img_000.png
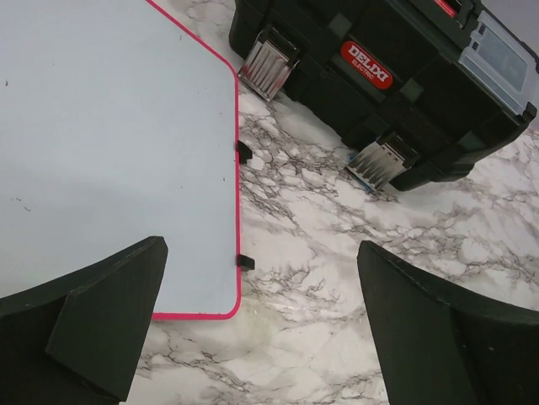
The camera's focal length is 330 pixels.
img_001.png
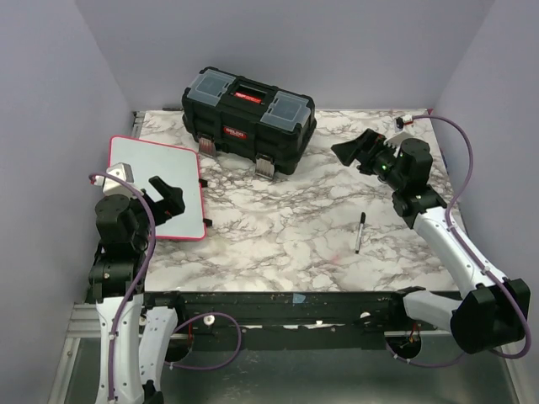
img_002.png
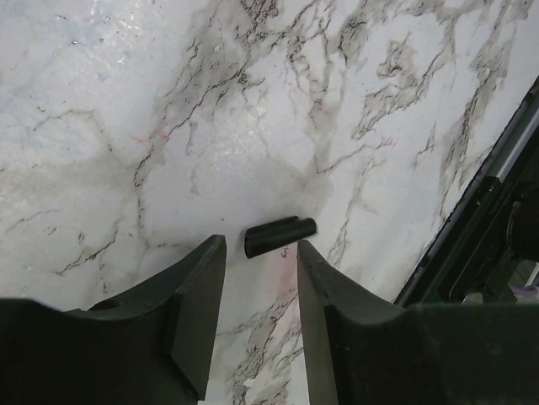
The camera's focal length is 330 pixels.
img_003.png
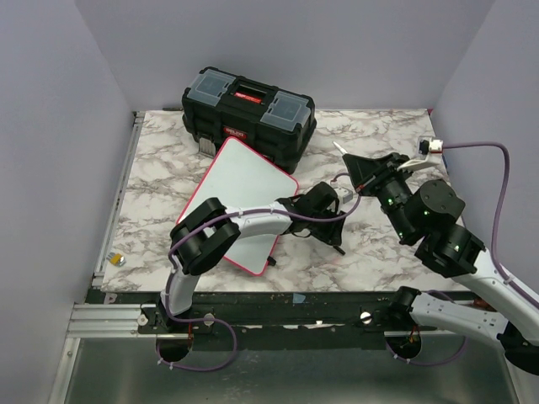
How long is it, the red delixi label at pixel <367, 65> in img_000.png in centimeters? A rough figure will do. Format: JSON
{"answer_cm": 8}
